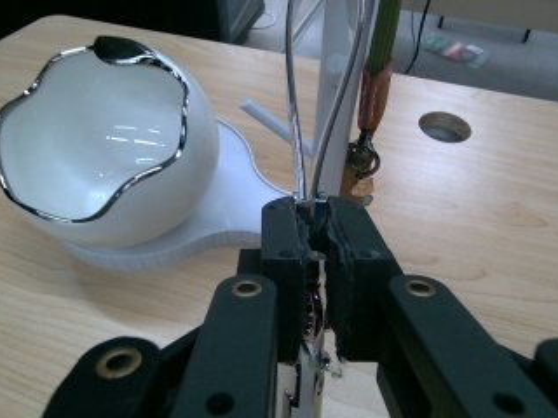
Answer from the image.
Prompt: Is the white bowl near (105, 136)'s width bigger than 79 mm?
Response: Yes

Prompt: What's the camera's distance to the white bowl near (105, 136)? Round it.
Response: About 28 cm.

